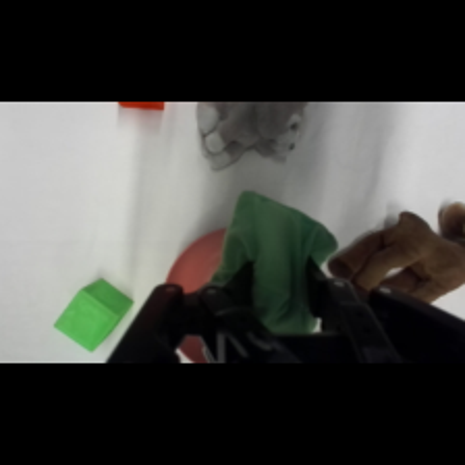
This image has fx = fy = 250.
**Question:** I need the width of the light-green block at (92, 316).
**Answer:** About 5.8 centimetres

**Question:** Work out how far the grey stuffed animal at (229, 129) is from the light-green block at (92, 316).
**Answer:** About 26.9 centimetres

**Question:** How far is the light-green block at (92, 316) from where the picture was taken?
**Answer:** About 29.8 centimetres

**Question:** What is the distance between the camera and the grey stuffed animal at (229, 129)?
**Answer:** About 27.8 centimetres

